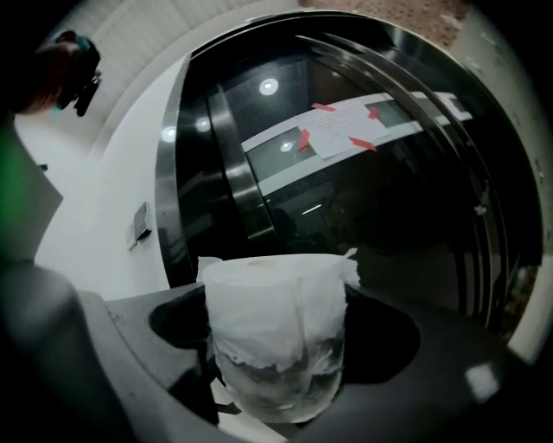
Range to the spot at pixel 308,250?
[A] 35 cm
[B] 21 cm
[A] 35 cm

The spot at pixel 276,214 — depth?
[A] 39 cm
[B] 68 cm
[A] 39 cm

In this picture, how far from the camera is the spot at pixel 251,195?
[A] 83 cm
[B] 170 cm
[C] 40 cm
[C] 40 cm

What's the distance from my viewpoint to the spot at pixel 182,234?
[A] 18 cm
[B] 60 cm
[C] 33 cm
[A] 18 cm

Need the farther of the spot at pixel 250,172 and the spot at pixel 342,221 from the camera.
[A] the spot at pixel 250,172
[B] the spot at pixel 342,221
[A] the spot at pixel 250,172

